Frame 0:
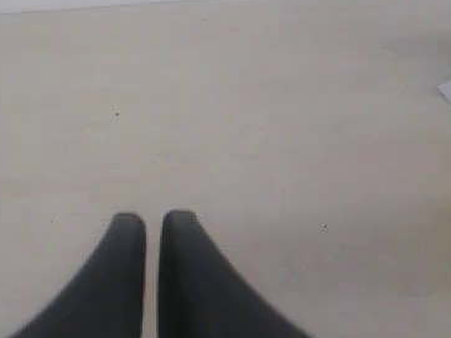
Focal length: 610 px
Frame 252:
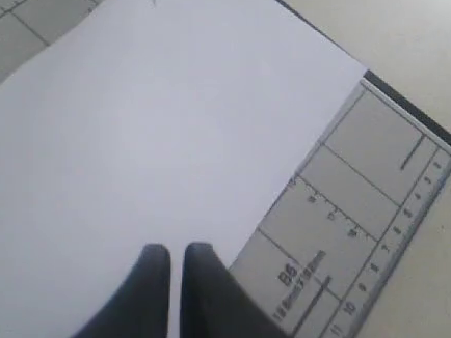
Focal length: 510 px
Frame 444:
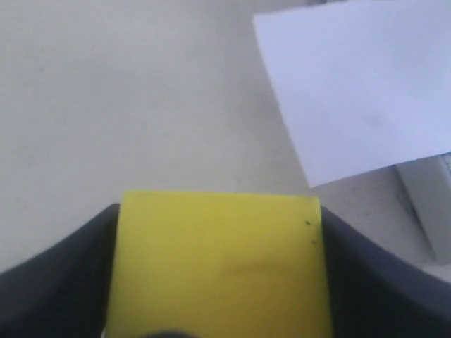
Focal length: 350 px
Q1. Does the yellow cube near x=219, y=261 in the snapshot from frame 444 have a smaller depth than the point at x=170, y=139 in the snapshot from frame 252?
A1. Yep.

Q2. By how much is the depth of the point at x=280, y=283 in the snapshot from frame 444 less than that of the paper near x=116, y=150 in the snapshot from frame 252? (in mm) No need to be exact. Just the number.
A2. 101

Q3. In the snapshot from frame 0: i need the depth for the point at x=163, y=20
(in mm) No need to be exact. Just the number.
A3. 618

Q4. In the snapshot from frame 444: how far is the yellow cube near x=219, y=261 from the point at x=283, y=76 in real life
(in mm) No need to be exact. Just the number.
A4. 137

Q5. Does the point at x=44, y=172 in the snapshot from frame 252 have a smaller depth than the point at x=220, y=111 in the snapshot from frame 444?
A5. Yep.

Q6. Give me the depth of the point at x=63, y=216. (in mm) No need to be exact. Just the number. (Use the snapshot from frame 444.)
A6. 189

